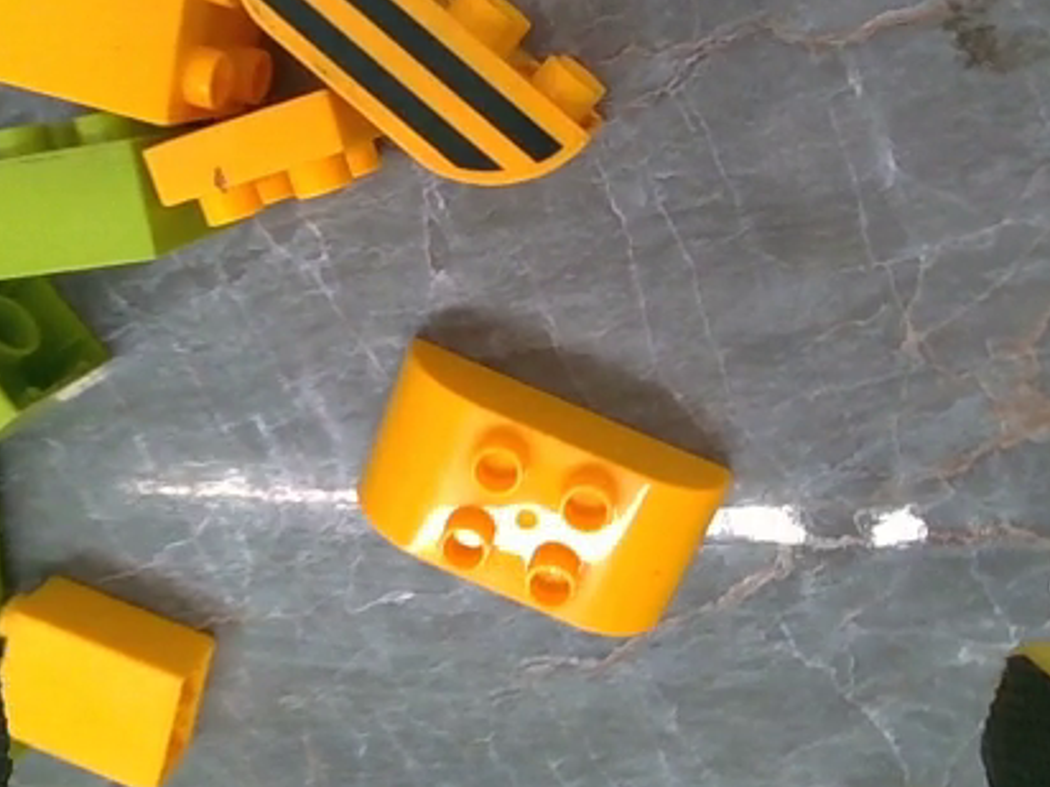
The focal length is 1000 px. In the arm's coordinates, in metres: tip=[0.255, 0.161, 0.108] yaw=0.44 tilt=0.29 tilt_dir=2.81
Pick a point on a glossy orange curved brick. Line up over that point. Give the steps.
Glossy orange curved brick: at (544, 520)
Where the gripper would land: (601, 381)
Offset right in the image ~ -0.007 m
Offset up in the image ~ -0.019 m
Image right, in the arm's axes = (cos(yaw), sin(yaw)) = (cos(0.44), sin(0.44)) = (0.905, 0.426)
Image up, in the arm's axes = (-sin(yaw), cos(yaw)) = (-0.426, 0.905)
Move = offset right * image right + offset up * image up = -0.007 * (0.905, 0.426) + (-0.019) * (-0.426, 0.905) = (0.002, -0.020) m
New position = tip + move = (0.255, 0.161) + (0.002, -0.020) = (0.257, 0.141) m
Length of the move = sqrt(0.002**2 + (-0.020)**2) = 0.02010 m
Lined up before the move (within 0.02 m)? 0.02010 >= 0.02, so no
